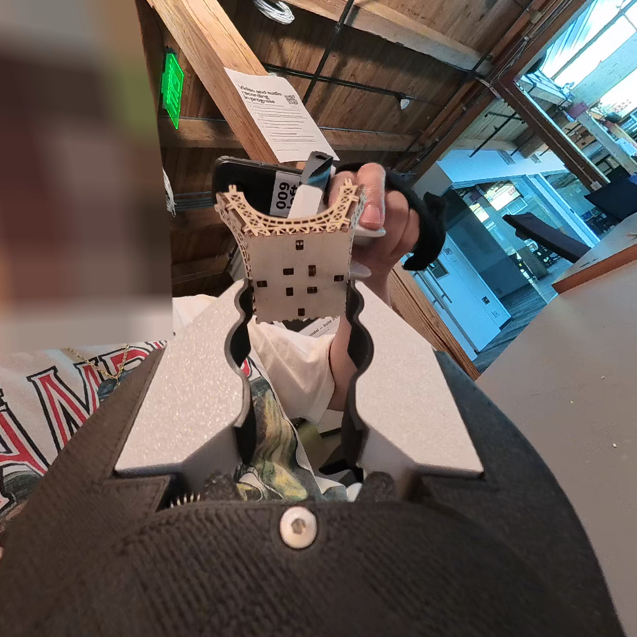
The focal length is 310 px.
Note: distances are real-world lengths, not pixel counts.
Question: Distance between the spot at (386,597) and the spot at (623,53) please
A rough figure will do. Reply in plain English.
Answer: Measured in 3D, the distance from the spot at (386,597) to the spot at (623,53) is 277 inches.

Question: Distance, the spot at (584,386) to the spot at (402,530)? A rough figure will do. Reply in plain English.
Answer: Measured point to point, the spot at (584,386) and the spot at (402,530) are 11 inches apart.

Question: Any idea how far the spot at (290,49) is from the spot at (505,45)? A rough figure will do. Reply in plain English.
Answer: The straight-line distance between the spot at (290,49) and the spot at (505,45) is 129 inches.

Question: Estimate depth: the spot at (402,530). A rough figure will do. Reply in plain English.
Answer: The depth of the spot at (402,530) is 2 inches.

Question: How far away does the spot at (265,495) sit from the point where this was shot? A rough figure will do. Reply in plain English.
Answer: In camera coordinates, the spot at (265,495) has a depth of 12 inches.

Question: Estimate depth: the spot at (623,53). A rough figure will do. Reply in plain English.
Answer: The spot at (623,53) is at a depth of 175 inches.

